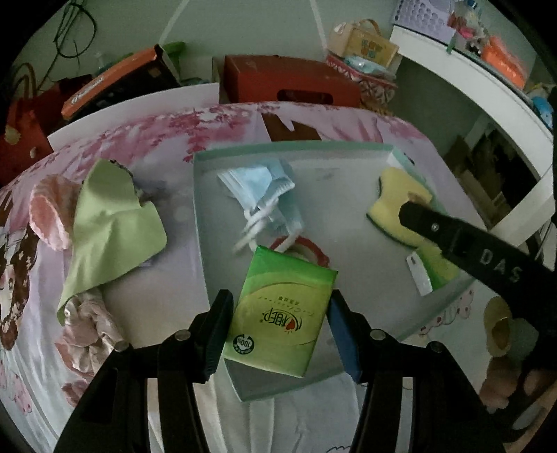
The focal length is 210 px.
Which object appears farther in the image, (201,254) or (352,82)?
(352,82)

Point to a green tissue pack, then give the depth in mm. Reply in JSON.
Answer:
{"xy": [279, 314], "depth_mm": 101}

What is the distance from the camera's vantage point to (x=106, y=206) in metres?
0.14

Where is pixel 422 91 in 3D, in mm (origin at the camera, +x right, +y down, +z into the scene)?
(742, -760, 705)

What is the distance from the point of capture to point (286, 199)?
194mm

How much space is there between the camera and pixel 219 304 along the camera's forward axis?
0.325 feet

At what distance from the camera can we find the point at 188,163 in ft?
0.77

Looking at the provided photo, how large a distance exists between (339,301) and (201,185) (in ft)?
0.60

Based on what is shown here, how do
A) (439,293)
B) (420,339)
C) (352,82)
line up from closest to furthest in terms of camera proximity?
(420,339) → (439,293) → (352,82)

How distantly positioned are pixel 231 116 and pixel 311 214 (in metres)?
0.22

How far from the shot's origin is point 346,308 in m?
0.10

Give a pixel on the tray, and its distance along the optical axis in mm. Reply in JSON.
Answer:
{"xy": [209, 223], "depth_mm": 193}

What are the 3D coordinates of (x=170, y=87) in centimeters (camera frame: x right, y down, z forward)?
(-23.4, -33.4, 33.8)

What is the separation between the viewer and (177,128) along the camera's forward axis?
270mm

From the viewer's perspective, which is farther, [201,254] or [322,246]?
[322,246]

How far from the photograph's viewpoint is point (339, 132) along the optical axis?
31.4 cm

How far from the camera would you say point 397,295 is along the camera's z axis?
0.596ft

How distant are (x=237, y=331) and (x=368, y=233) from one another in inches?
6.79

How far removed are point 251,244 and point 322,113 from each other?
0.32 metres
